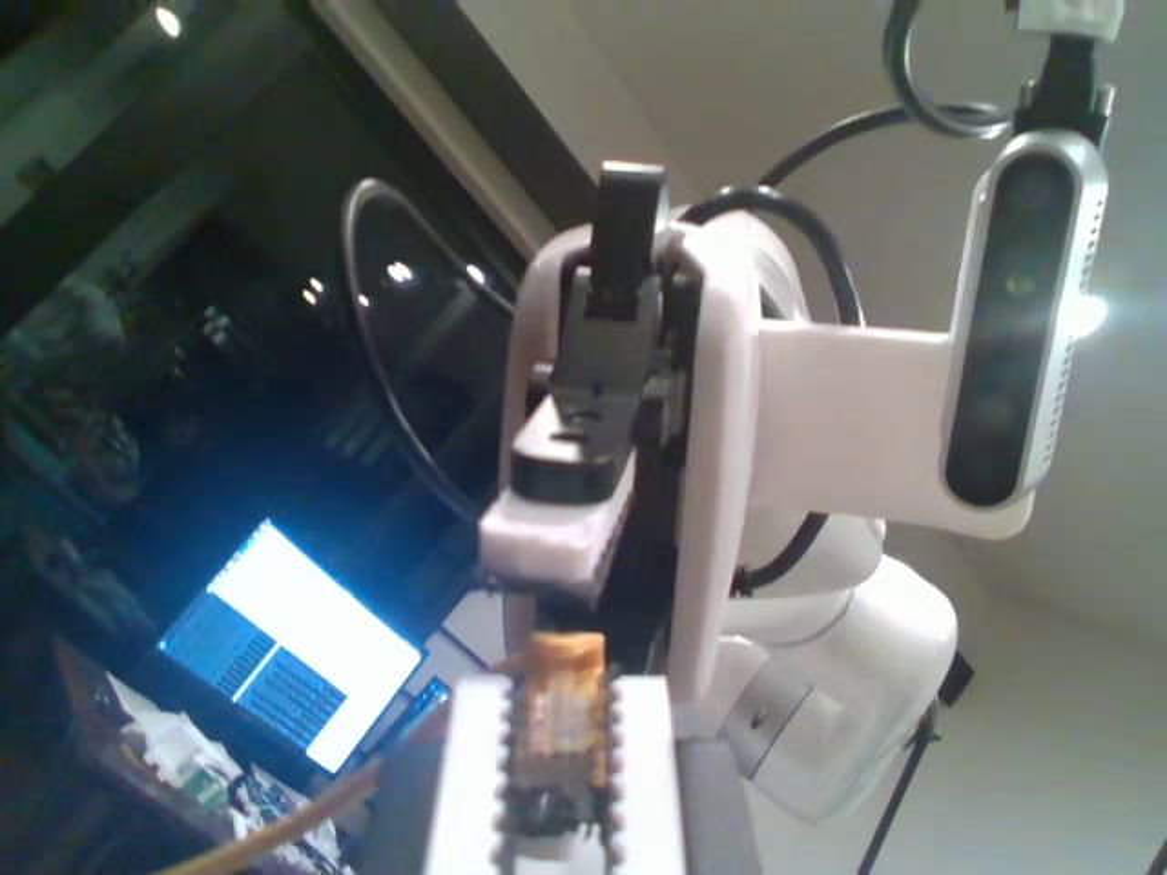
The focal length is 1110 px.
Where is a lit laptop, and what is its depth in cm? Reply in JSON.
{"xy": [290, 658], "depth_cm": 199.4}
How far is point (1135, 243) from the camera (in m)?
1.98
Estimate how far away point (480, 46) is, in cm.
239.7
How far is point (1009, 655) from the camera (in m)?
3.06
